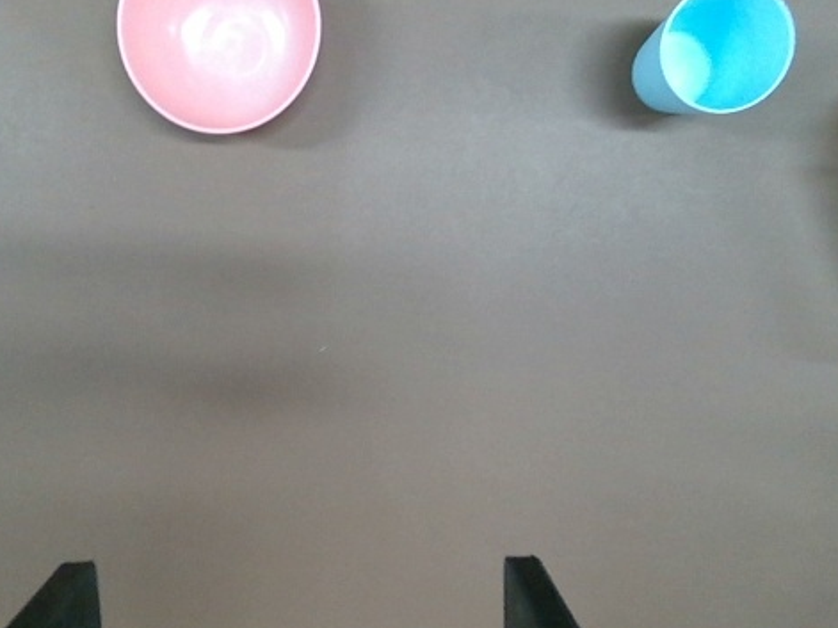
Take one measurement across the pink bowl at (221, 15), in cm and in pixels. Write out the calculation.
True size ≈ 13.4 cm
Opposite edges: (118, 24), (319, 24)
Apparent size = 319 - 118 = 201 px
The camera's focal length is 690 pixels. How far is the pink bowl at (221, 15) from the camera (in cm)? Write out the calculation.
Distance = focal length · true size / apparent size = 690 · 13.4 / 201 = 46.0 cm
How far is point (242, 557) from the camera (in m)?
0.564
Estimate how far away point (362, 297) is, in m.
0.520
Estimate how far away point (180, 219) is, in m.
0.520
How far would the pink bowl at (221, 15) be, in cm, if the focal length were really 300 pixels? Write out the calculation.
Distance = focal length · true size / apparent size = 300 · 13.4 / 201 = 20.0 cm
